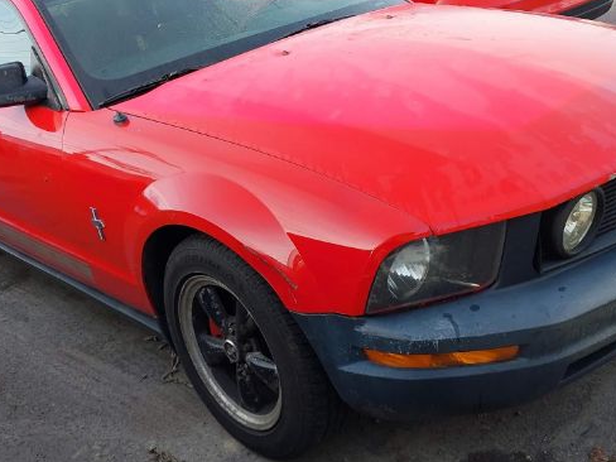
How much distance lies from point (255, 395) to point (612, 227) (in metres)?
1.23

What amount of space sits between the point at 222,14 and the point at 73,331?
63.2 inches

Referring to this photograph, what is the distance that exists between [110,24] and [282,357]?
5.10 ft

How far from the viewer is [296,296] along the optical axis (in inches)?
89.3

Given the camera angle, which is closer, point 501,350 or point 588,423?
point 501,350

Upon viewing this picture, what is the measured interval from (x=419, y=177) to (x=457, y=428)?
39.7 inches

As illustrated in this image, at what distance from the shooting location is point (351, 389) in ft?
7.52

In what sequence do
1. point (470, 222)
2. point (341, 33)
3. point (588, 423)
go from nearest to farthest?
point (470, 222), point (588, 423), point (341, 33)

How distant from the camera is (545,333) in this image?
2.13m

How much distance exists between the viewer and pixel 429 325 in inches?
84.3

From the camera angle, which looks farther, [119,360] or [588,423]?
[119,360]

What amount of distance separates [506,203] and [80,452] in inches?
70.6

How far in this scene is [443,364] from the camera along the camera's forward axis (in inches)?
85.5

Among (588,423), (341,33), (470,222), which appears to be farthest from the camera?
(341,33)

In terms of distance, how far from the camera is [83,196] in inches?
119

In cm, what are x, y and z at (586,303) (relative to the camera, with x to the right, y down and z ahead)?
(71, 19, 218)

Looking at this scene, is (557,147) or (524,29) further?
(524,29)

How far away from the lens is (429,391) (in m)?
2.20

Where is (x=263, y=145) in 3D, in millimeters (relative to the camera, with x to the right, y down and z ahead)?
(-129, -245, 2433)

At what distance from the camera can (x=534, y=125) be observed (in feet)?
7.57

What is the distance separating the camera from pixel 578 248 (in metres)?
2.28

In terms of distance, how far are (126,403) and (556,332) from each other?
69.3 inches

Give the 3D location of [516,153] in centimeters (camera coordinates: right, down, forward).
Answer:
(54, -20, 221)
